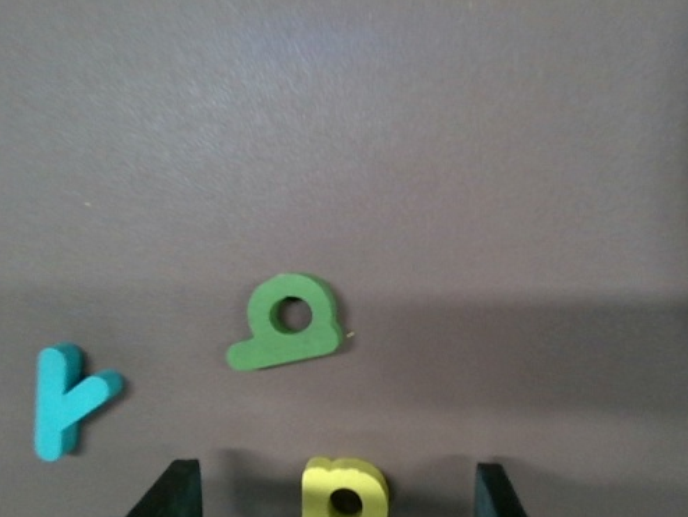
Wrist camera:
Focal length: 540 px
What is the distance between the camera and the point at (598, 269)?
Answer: Approx. 14 centimetres
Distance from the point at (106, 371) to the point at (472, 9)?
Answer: Approx. 15 centimetres
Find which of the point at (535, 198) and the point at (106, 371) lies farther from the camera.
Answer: The point at (106, 371)
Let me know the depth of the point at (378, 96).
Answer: Approx. 15 centimetres
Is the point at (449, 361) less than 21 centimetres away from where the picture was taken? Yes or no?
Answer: Yes
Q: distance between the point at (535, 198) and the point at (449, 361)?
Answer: Approx. 5 centimetres
